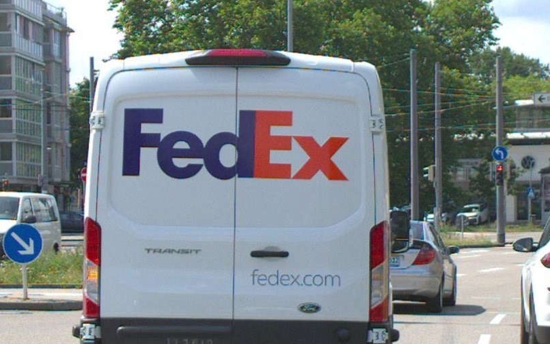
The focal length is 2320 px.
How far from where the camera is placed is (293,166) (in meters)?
14.2

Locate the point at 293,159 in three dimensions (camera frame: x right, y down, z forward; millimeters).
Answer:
(110, -79, 14271)

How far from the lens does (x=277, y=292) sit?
14.2 m

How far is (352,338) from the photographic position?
14.2 m

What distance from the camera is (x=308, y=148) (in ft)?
46.7

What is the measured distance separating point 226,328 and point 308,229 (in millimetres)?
792

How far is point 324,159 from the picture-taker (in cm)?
1427

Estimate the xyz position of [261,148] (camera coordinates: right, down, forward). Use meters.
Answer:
(-0.08, -0.14, 14.25)

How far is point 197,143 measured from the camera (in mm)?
14265

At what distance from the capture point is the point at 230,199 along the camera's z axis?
1426 centimetres

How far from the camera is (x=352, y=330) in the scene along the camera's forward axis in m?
14.2

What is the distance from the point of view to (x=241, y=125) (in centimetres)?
1427

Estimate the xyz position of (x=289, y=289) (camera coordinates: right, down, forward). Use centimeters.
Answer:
(9, 71, 1416)
